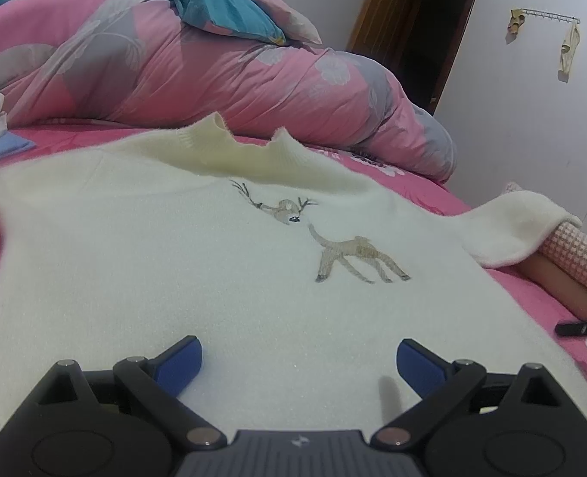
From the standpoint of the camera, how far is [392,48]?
2.13 meters

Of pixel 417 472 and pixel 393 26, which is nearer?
pixel 417 472

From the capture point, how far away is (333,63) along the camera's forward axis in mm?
652

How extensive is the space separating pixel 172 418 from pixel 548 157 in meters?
1.71

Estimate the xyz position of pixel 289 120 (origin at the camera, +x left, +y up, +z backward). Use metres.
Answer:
(0.008, 0.235, -0.612)

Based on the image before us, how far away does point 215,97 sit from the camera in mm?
513

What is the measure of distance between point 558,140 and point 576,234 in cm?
115.2

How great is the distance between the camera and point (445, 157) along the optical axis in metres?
0.94

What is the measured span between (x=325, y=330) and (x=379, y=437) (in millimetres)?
121

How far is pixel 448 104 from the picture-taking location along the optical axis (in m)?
1.74

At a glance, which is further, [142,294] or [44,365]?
[142,294]

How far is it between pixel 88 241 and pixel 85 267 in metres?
0.03

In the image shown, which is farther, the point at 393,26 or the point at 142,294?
the point at 393,26

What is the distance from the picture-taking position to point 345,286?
22.2 cm

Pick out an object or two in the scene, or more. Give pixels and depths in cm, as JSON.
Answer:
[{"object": "dark doorway", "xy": [429, 38], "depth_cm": 191.2}, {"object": "stitched deer", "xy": [330, 244], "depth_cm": 27.6}, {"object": "cream sweater", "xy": [193, 253], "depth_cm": 21.1}, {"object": "pink checked cushion", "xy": [576, 257], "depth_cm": 37.5}]

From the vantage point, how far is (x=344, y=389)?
0.469ft

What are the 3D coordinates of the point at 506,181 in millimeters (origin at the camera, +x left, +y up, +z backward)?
(-1076, 316, -1371)

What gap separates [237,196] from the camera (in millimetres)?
307
